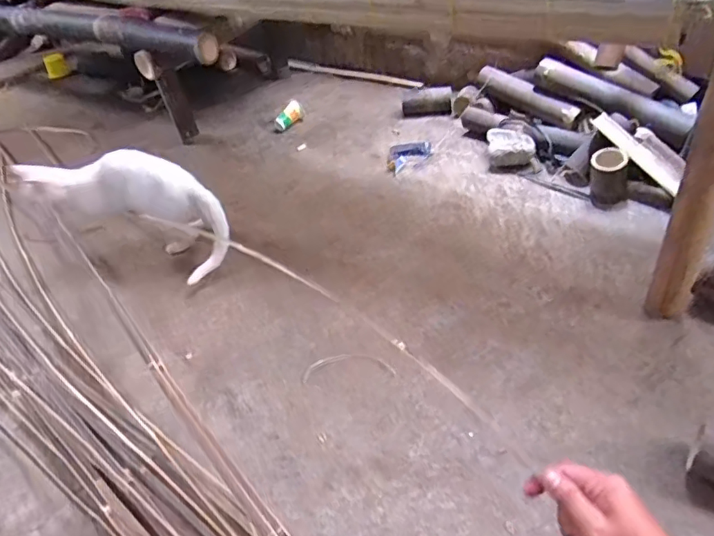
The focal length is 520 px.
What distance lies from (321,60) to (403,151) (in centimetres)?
95.8

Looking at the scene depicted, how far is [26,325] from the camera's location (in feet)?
3.761

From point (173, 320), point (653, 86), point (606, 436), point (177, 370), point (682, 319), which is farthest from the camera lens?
point (653, 86)

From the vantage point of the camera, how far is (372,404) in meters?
0.873

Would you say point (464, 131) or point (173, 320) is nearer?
point (173, 320)

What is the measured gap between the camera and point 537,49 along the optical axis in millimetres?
1371

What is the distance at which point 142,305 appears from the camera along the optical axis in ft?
3.682

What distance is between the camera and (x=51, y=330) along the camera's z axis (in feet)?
3.670

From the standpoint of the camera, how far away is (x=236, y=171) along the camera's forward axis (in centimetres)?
156.9

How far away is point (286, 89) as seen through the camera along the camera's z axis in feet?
6.535

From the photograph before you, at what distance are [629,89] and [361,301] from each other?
0.828m

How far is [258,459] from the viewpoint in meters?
0.828

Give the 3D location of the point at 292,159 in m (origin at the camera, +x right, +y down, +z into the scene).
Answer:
(-0.194, -0.329, 1.574)

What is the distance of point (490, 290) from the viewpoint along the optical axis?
101.4cm

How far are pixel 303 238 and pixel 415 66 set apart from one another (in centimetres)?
87.7

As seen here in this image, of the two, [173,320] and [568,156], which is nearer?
[173,320]

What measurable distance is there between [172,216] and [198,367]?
1.124ft

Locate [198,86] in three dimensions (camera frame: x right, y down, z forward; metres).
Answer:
(-0.624, -0.715, 2.041)

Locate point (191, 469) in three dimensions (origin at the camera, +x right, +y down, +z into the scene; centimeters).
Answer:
(-24.9, 30.2, 77.8)

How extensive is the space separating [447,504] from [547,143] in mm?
910

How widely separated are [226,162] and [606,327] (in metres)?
1.176

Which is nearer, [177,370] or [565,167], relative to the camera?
[177,370]

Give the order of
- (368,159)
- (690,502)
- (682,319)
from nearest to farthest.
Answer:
(690,502)
(682,319)
(368,159)
